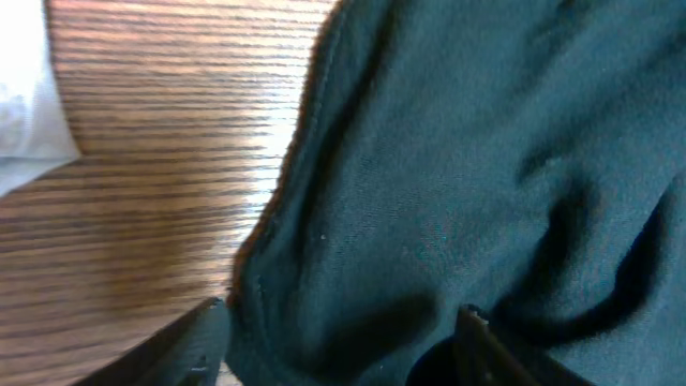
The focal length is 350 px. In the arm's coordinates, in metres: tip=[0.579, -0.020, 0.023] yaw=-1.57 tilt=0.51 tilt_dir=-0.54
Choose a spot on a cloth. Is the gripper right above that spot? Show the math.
Cloth: at (36, 143)
Where the gripper would land: (323, 294)
Gap right in the image: about -0.078 m
Gap up in the image: about 0.046 m
Image right, in the arm's axes = (cos(yaw), sin(yaw)) = (cos(-1.57), sin(-1.57)) = (0.001, -1.000)
Image up, in the arm's axes = (-sin(yaw), cos(yaw)) = (1.000, 0.001)
Move = gap right * image right + gap up * image up = -0.078 * (0.001, -1.000) + 0.046 * (1.000, 0.001) = (0.046, 0.078) m
Target = tip + move = (0.579, -0.020) + (0.046, 0.078) = (0.625, 0.058) m
Length of the move = sqrt(0.046^2 + 0.078^2) = 0.091 m
Lined up (within 0.02 m)? 0.091 >= 0.02, so no
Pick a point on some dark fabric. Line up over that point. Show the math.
Dark fabric: at (485, 187)
Where the gripper would land: (323, 294)
Gap right in the image: about 0.060 m
Gap up in the image: about 0.036 m
Image right, in the arm's axes = (cos(yaw), sin(yaw)) = (cos(-1.57), sin(-1.57)) = (0.001, -1.000)
Image up, in the arm's axes = (-sin(yaw), cos(yaw)) = (1.000, 0.001)
Move = gap right * image right + gap up * image up = 0.060 * (0.001, -1.000) + 0.036 * (1.000, 0.001) = (0.036, -0.060) m
Target = tip + move = (0.579, -0.020) + (0.036, -0.060) = (0.615, -0.080) m
Length of the move = sqrt(0.036^2 + (-0.060)^2) = 0.070 m
Already lined up (within 0.02 m)? 0.070 >= 0.02, so no
